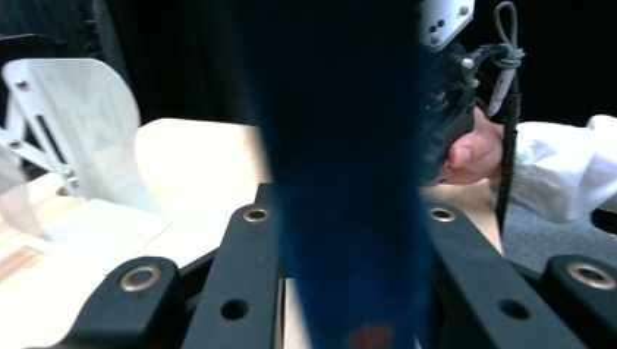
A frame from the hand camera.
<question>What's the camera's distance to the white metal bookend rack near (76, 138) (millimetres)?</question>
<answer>351 millimetres</answer>
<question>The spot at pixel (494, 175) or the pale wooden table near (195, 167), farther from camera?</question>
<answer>the pale wooden table near (195, 167)</answer>
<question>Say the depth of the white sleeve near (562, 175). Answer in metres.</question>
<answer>0.292 metres</answer>
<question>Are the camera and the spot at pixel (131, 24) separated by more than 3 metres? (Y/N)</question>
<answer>N</answer>
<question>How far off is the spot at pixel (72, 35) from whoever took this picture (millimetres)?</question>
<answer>1968 millimetres</answer>
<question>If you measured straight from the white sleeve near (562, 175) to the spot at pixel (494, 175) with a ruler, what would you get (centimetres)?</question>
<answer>6.0 centimetres</answer>
